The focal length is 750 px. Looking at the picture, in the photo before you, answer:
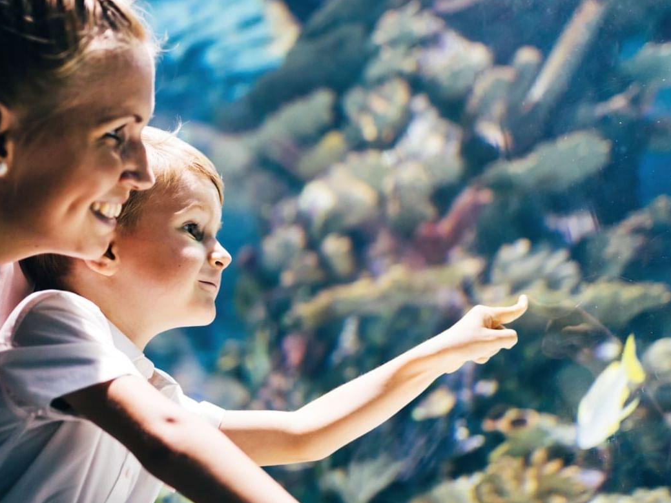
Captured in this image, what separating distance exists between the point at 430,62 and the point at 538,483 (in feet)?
4.76

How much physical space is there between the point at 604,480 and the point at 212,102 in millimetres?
2008

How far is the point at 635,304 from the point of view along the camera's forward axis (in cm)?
213

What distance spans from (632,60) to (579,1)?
249 mm

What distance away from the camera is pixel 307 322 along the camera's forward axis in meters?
2.72

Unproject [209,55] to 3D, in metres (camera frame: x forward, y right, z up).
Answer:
(3.17, -0.53, 0.83)

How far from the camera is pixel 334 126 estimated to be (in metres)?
2.84

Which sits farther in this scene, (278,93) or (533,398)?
(278,93)

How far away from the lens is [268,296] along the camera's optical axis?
280 centimetres

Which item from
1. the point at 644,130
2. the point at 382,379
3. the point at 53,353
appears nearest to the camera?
the point at 53,353

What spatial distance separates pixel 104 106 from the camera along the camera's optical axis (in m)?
0.58

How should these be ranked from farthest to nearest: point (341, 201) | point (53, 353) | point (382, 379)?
point (341, 201) → point (382, 379) → point (53, 353)

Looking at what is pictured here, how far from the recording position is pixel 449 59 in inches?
102

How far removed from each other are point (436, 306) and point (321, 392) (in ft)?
1.69

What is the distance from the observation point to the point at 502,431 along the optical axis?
7.79 ft

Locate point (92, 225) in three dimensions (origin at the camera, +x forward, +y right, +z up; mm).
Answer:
(611, -196, 21)

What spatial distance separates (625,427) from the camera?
2095 millimetres

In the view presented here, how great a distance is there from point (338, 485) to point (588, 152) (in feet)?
4.43

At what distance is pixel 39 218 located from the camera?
1.90ft

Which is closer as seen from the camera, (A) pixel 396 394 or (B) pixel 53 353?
(B) pixel 53 353

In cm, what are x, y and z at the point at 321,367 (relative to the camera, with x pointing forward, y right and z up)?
(267, -5, -41)

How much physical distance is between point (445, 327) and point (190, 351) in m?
1.01

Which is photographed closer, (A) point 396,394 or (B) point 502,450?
(A) point 396,394
